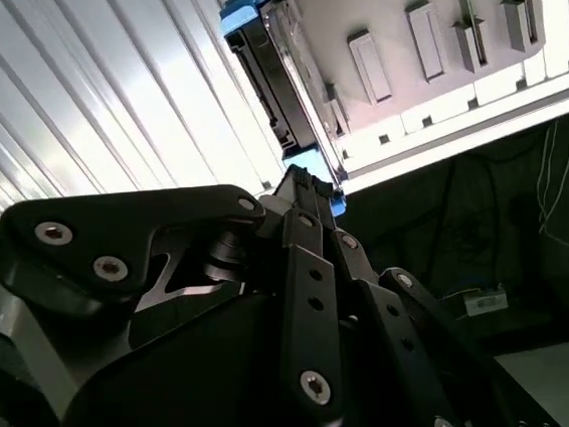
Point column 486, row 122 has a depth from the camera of 14.0 inches.
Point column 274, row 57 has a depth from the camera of 7.3 inches.
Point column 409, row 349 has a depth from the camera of 3.3 inches.
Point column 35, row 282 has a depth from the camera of 2.6 inches.
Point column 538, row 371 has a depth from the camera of 58.1 inches.
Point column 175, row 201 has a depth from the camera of 3.9 inches.
